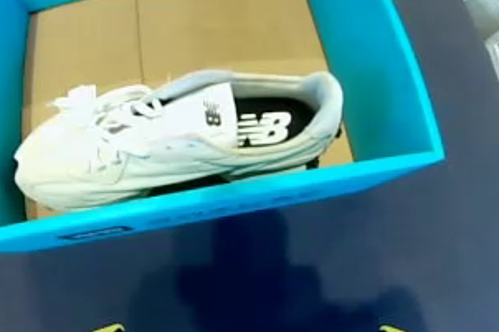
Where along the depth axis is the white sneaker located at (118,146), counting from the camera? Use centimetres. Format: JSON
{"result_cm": 23.8}
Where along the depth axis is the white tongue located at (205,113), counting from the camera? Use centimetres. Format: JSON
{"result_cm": 24.4}
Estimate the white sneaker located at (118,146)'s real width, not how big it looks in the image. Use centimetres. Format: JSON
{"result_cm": 7.5}
